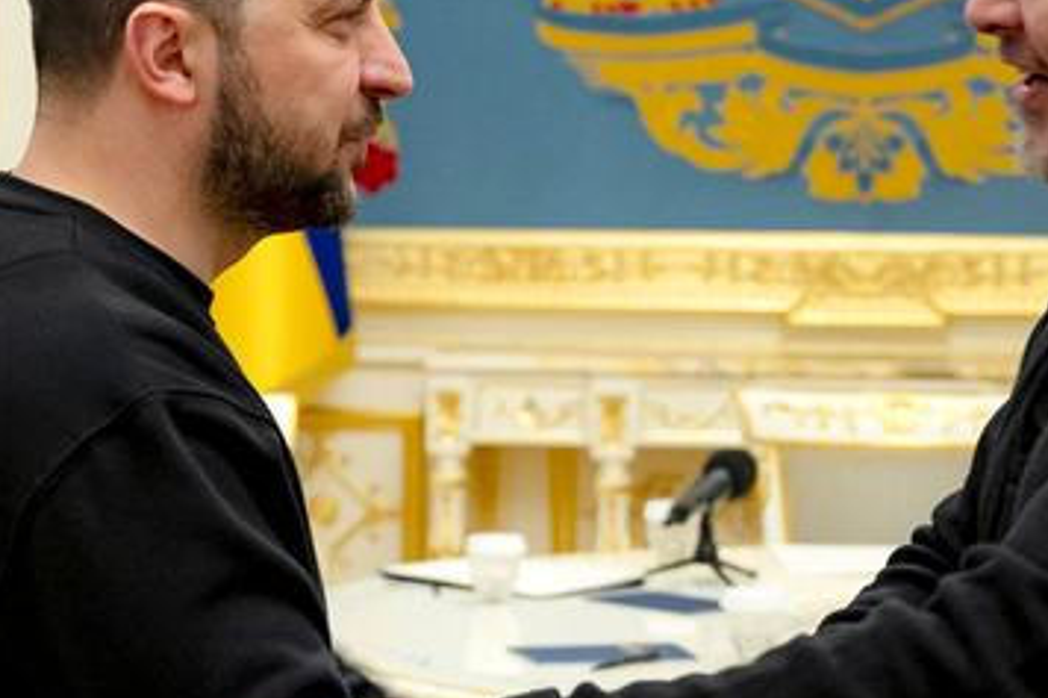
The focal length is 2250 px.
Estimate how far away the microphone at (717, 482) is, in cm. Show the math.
Edges: (667, 514), (758, 475)
Physical span across the line of sight ≈ 14.6 cm
Span in pixels = √((758 - 667)² + (514 - 475)²) = 99 px
Distance from the camera = focal length × physical span / span in pixels = 2250 × 14.6 / 99 = 331.8 cm
